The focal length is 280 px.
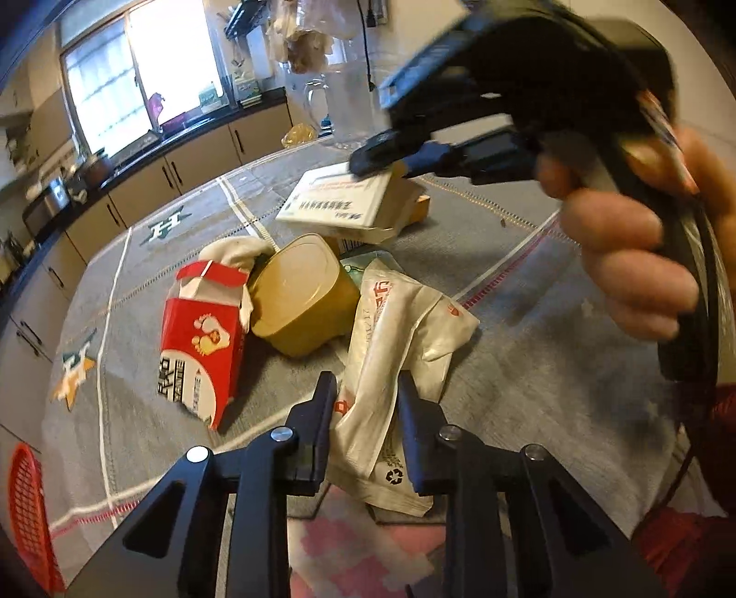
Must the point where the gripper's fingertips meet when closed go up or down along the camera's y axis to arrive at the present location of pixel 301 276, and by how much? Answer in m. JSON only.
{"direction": "up", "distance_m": 0.051}

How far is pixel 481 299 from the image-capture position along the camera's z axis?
18.1 centimetres

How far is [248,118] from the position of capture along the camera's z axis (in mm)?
1141

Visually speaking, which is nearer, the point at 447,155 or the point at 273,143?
the point at 447,155

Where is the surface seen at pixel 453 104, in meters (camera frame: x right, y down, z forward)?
(0.037, -0.085, 0.093)

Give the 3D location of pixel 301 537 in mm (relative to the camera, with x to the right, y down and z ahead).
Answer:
(-30, 108, 96)

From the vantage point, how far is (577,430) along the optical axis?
108mm

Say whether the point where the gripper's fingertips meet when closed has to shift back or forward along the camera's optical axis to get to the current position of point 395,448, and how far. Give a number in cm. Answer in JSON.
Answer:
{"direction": "back", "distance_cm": 2.8}

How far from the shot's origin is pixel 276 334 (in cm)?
14.2

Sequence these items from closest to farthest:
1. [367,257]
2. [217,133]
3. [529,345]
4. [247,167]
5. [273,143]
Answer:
1. [529,345]
2. [367,257]
3. [247,167]
4. [217,133]
5. [273,143]

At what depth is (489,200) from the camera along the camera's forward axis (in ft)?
0.89

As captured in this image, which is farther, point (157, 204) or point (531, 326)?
point (157, 204)

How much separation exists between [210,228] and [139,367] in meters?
0.21

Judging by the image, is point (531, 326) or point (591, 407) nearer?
point (591, 407)

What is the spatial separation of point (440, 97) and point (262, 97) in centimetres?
190.0

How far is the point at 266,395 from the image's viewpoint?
0.15 metres

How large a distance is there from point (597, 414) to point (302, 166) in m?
0.48

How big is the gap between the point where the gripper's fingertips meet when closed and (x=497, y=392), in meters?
0.07

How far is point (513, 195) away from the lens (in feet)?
0.91

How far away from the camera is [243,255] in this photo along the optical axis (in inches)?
6.57

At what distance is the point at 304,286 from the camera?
15.0cm

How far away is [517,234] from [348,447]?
0.750ft

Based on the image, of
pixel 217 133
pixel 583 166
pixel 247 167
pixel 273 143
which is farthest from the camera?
pixel 273 143

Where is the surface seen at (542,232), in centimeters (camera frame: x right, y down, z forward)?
(16.8, -7.0, 22.5)

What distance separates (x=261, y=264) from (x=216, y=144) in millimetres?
1427

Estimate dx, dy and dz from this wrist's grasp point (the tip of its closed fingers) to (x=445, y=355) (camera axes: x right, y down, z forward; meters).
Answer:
(0.041, -0.009, 0.009)

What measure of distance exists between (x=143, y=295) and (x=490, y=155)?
1.130ft
